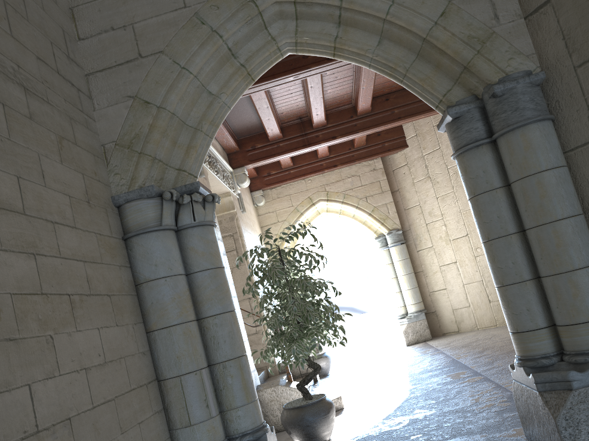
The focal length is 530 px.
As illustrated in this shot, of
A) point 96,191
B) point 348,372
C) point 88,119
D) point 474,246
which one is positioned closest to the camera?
point 96,191

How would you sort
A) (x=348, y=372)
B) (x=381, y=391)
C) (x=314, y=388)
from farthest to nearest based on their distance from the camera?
1. (x=348, y=372)
2. (x=314, y=388)
3. (x=381, y=391)

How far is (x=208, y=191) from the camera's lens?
2.88 meters

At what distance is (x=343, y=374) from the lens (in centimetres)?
684

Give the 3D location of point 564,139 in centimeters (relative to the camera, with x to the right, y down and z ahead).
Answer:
(128, -38, 252)

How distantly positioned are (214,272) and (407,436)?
175 centimetres

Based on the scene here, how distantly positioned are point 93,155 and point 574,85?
2.24m

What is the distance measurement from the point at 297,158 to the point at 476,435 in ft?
19.4

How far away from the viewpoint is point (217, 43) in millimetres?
2675

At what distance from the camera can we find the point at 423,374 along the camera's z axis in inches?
210

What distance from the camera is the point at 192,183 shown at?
8.87 ft

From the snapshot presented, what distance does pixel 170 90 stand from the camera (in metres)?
2.65

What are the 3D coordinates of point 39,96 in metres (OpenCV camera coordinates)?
(-1.01, -0.49, 2.13)

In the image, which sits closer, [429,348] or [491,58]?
[491,58]

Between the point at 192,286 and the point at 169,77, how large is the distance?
1.04 meters

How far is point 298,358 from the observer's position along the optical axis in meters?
3.66

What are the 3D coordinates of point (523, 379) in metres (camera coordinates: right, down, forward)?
(1.12, 0.77, 2.54)

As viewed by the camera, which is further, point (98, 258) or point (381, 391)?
point (381, 391)

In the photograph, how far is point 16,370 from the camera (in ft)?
4.87

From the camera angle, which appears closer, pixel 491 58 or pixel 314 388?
pixel 491 58

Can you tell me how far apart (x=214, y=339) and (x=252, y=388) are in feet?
1.04

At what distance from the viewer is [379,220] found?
828cm

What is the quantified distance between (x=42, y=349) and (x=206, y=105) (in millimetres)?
1566
